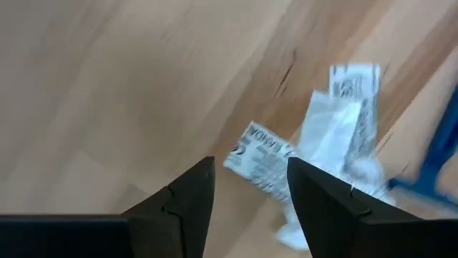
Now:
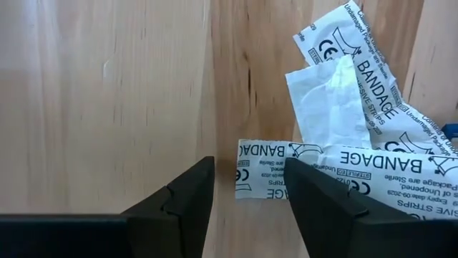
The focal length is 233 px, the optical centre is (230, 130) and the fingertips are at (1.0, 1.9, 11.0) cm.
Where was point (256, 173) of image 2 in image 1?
[250, 154]
